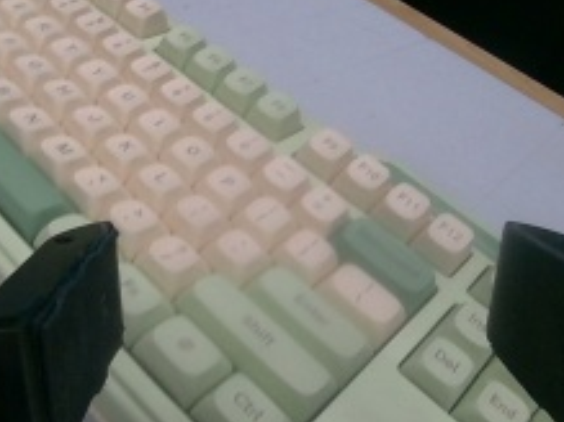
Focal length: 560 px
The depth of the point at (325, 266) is 0.182 m.
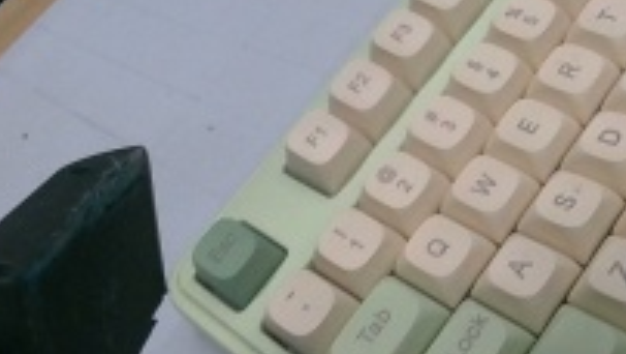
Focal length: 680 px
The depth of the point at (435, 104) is 0.171 m.
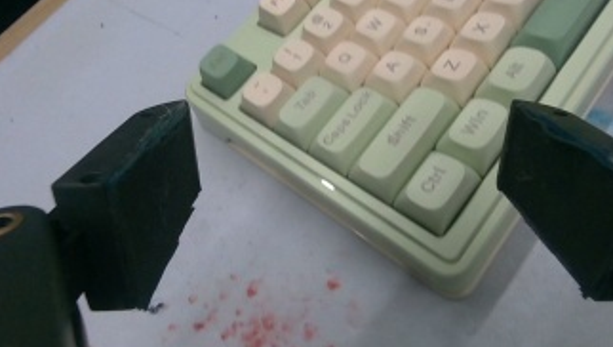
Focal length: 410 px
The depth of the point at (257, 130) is 0.161 m.
